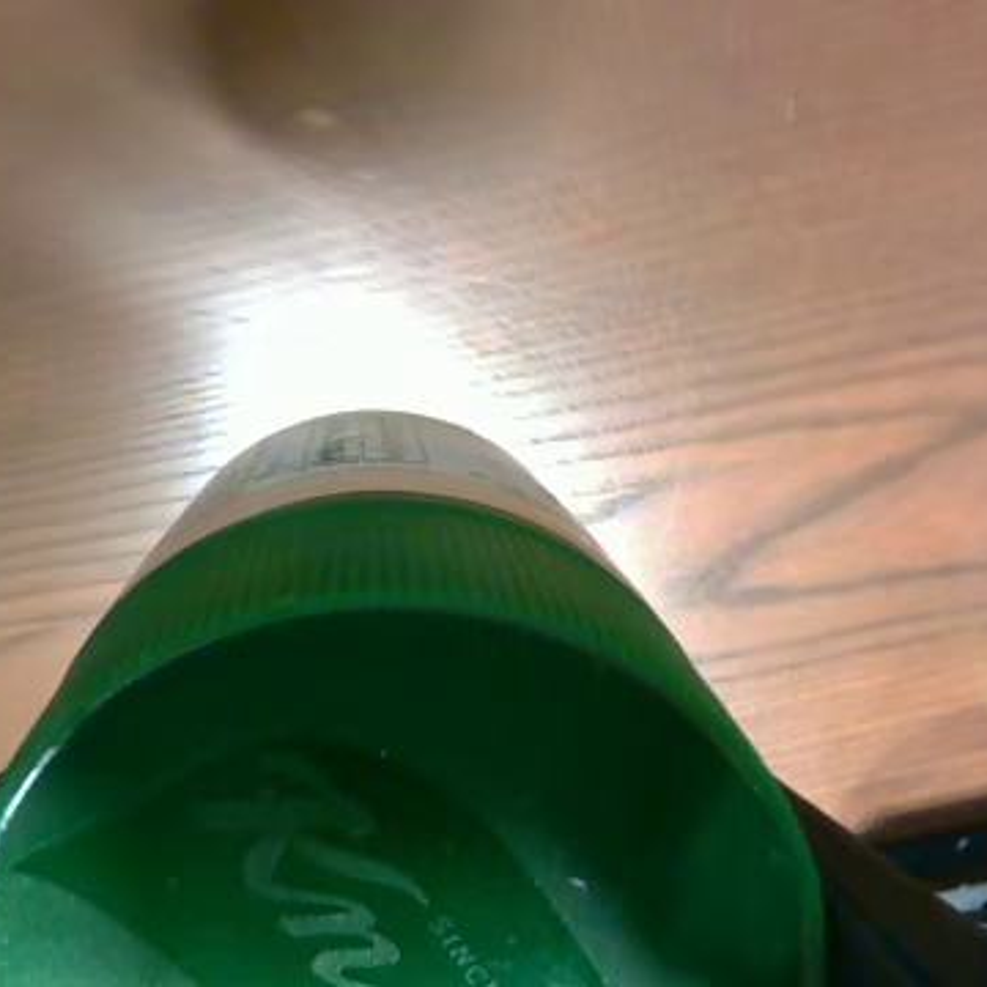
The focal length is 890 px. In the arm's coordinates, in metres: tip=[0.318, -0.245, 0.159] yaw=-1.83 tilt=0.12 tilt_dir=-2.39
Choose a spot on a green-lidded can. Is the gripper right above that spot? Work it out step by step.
Green-lidded can: at (387, 771)
Going straight down, the gripper lands at: (303, 313)
Error right in the picture ≈ 0.000 m
Error up in the picture ≈ 0.027 m (measured parallel to the ground, though from here the point appears below the landing spot)
Picture right, in the arm's axes = (cos(yaw), sin(yaw)) = (cos(-1.83), sin(-1.83)) = (-0.256, -0.967)
Picture up, in the arm's axes = (-sin(yaw), cos(yaw)) = (0.967, -0.256)
Move = error right × picture right + error up × picture up = 0.000 × (-0.256, -0.967) + 0.027 × (0.967, -0.256) = (0.026, -0.007) m
New position = tip + move = (0.318, -0.245) + (0.026, -0.007) = (0.344, -0.252) m
Distance to move = √(0.026² + (-0.007)²) = 0.027 m
Lined up (within 0.02 m)? 0.027 ≥ 0.02, so no
